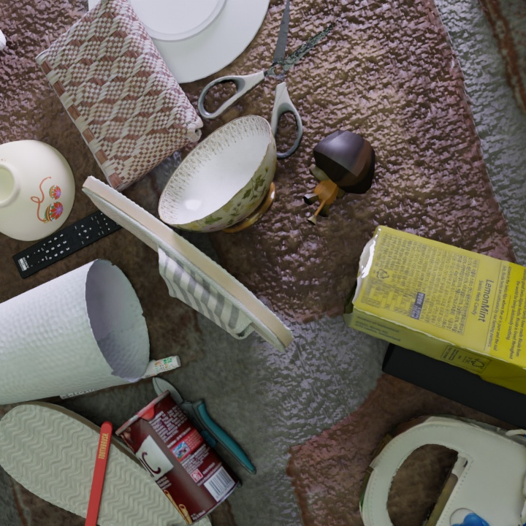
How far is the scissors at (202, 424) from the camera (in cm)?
73.2
